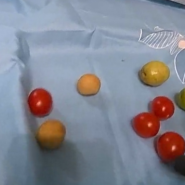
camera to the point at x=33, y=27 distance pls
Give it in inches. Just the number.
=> 11.0
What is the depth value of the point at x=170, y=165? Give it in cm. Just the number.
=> 19.8
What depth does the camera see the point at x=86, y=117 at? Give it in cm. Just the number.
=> 22.2
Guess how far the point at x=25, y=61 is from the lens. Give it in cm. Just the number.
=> 25.7
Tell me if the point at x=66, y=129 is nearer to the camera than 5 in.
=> No
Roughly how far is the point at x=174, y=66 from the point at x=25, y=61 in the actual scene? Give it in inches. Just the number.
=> 9.1
